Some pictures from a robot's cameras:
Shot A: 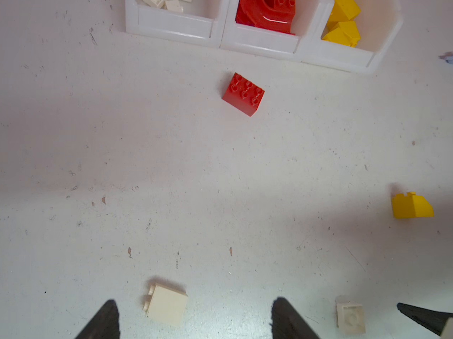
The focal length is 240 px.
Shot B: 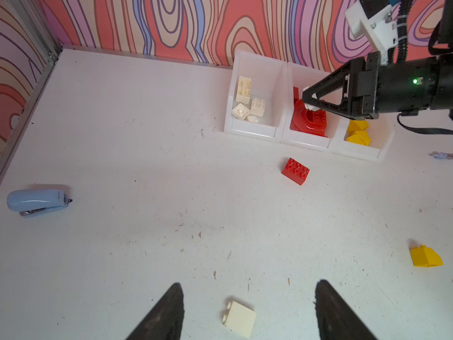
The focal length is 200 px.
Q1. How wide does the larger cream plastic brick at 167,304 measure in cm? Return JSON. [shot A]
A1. {"estimate_cm": 4}

